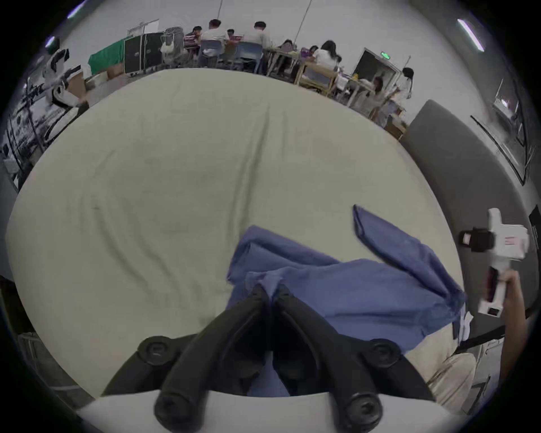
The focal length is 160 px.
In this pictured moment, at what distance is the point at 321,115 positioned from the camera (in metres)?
0.56

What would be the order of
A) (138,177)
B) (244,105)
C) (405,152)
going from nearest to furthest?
(138,177), (244,105), (405,152)

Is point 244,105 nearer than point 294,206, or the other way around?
point 294,206

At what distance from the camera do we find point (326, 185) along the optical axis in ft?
1.02

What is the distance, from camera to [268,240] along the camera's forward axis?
20.9 cm

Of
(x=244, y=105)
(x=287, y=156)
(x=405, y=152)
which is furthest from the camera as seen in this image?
(x=405, y=152)

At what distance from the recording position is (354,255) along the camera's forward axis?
23.8 cm

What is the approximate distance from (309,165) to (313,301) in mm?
270

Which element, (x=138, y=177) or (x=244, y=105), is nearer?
(x=138, y=177)

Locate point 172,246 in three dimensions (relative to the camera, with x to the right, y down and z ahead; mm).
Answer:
(-124, 37, 176)

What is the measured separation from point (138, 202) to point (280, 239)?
0.22 metres

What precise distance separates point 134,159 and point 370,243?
477mm

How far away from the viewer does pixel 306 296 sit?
0.16m

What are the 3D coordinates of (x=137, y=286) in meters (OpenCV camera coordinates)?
(-0.162, 0.085, 0.138)

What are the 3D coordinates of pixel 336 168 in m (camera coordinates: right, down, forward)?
(0.159, -0.118, 0.355)

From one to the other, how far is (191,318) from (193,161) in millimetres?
245

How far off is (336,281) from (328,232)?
0.08 meters

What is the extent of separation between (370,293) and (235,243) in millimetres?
214

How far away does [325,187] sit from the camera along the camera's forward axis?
0.30 meters

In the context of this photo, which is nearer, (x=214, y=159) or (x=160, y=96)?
(x=214, y=159)

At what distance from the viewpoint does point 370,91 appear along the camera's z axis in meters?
2.02

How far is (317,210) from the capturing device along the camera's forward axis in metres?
0.27

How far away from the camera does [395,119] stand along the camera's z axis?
3.27 m
